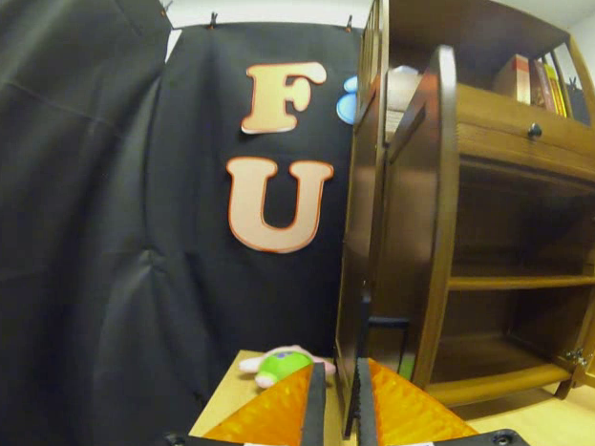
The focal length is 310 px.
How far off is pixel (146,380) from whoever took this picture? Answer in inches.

about 31.5 in

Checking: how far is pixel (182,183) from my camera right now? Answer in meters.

about 1.000 m

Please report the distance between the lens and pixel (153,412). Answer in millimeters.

about 772 mm

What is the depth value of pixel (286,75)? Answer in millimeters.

about 1005 mm

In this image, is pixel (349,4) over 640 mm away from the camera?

yes

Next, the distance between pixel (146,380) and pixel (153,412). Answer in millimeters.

about 144 mm

